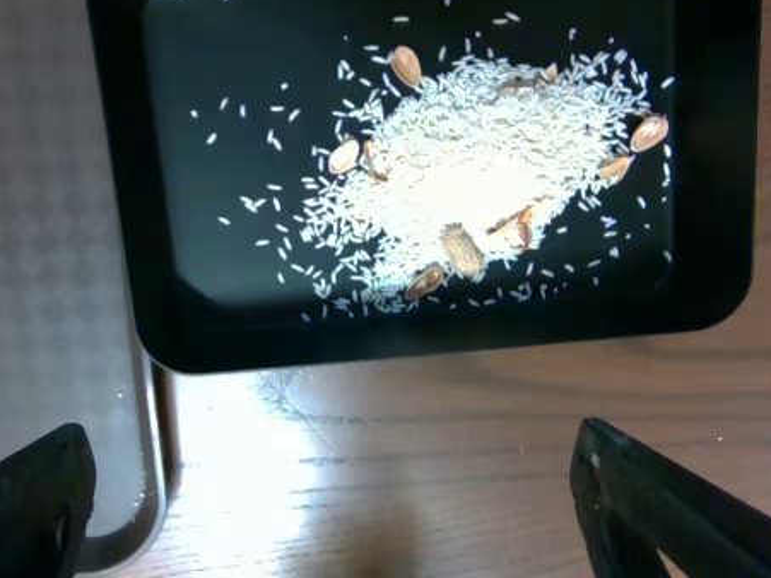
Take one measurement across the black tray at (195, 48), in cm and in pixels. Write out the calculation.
Real span ≈ 27.7 cm
Opposite edges: (115, 167), (753, 167)
Span in pixels = 753 - 115 = 638 px
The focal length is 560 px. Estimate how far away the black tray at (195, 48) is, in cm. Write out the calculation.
Depth = focal length * real span / span in pixels = 560 * 27.7 / 638 = 24.3 cm
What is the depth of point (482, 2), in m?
0.257
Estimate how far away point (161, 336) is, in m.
0.260
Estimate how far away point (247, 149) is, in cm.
27.0
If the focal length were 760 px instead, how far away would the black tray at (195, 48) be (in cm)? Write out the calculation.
Depth = focal length * real span / span in pixels = 760 * 27.7 / 638 = 33.0 cm
